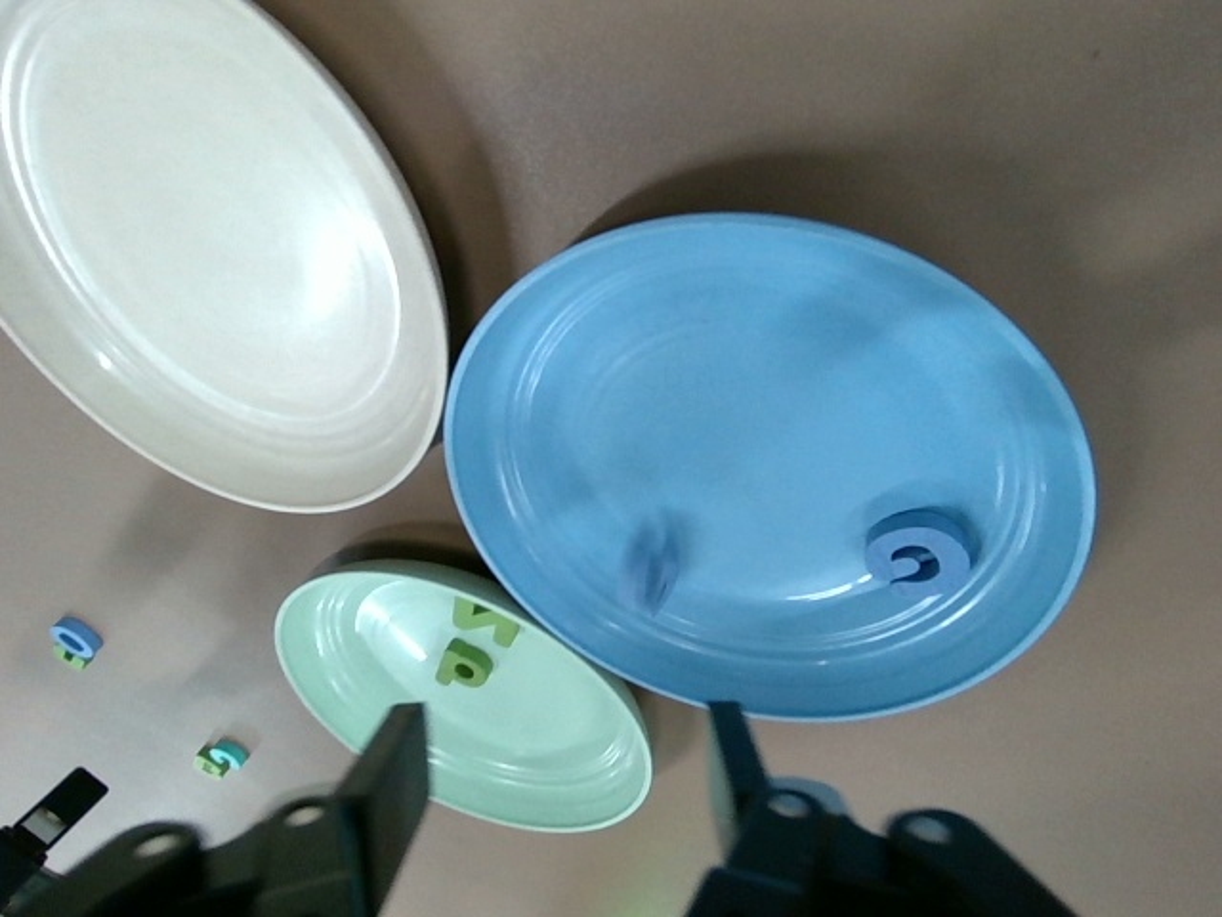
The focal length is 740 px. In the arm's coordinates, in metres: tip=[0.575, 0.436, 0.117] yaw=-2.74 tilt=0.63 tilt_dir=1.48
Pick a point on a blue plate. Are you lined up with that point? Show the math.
Blue plate: pixel (697, 409)
Going straight down, the gripper lands at: (685, 448)
Offset right in the picture: about 0.003 m
Offset up in the picture: about 0.016 m
Picture right, in the arm's axes = (cos(yaw), sin(yaw)) = (cos(-2.74), sin(-2.74)) = (-0.920, -0.391)
Picture up, in the arm's axes = (-sin(yaw), cos(yaw)) = (0.391, -0.920)
Move = offset right * picture right + offset up * picture up = 0.003 * (-0.920, -0.391) + 0.016 * (0.391, -0.920) = (0.003, -0.016) m
Target = tip + move = (0.575, 0.436) + (0.003, -0.016) = (0.578, 0.420) m
Distance to move = sqrt(0.003^2 + (-0.016)^2) = 0.016 m
Lined up (within 0.02 m)? 0.016 < 0.02, so yes
